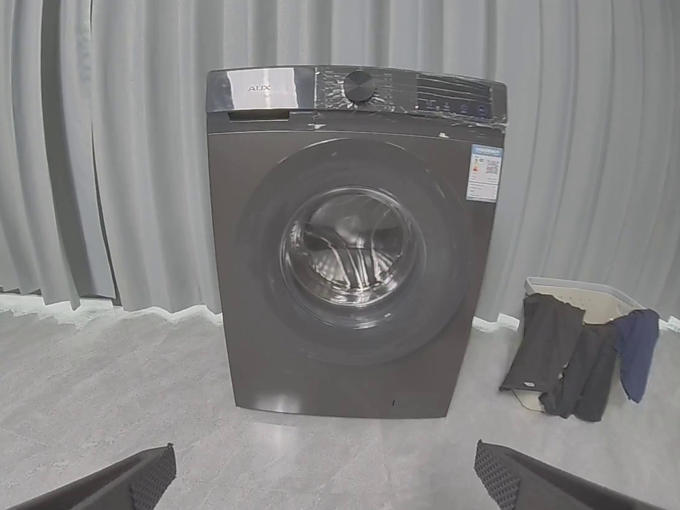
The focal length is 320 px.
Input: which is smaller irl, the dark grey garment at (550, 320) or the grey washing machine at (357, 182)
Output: the dark grey garment
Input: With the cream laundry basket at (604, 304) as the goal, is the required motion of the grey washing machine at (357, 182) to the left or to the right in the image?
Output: right
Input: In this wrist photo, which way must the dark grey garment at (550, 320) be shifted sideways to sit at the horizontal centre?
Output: left
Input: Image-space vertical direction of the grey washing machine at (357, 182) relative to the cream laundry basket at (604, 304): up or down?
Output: up
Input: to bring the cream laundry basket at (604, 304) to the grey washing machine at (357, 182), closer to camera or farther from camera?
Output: closer
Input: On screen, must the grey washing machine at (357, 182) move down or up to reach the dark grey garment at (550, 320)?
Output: down
